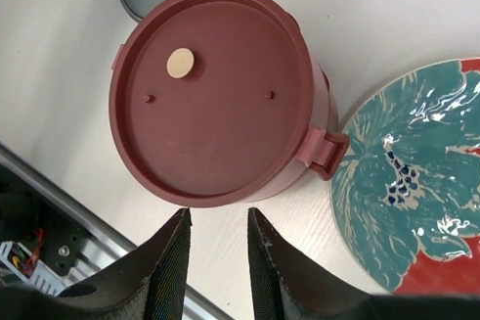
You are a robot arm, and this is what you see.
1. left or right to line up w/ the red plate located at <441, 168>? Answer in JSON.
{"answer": "right"}
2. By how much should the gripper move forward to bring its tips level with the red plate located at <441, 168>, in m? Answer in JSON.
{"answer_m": 0.125}
